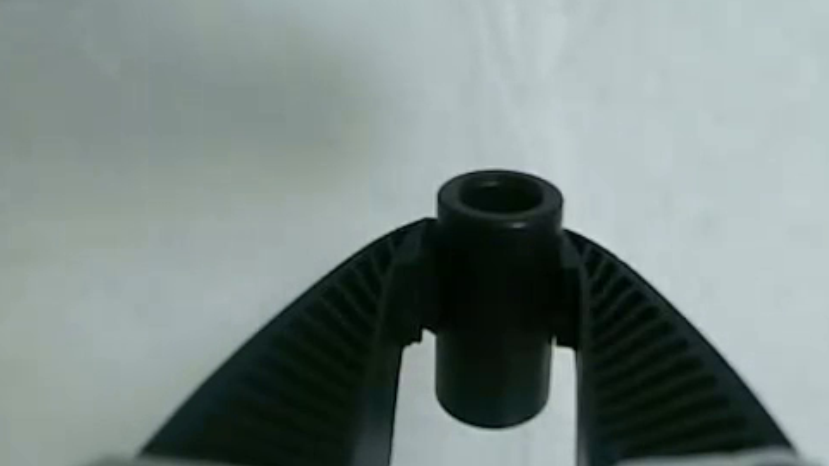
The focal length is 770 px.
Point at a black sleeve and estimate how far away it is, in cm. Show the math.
Pixel: (495, 318)
Edges: (504, 171), (504, 427)
Size in pixels = 427 - 171 = 256 px
Actual size ≈ 4.4 cm
Distance from the camera = focal length × actual size / size in pixels = 770 × 4.4 / 256 = 13.2 cm
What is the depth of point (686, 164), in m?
0.181
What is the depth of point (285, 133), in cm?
17.6
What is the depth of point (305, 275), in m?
0.181
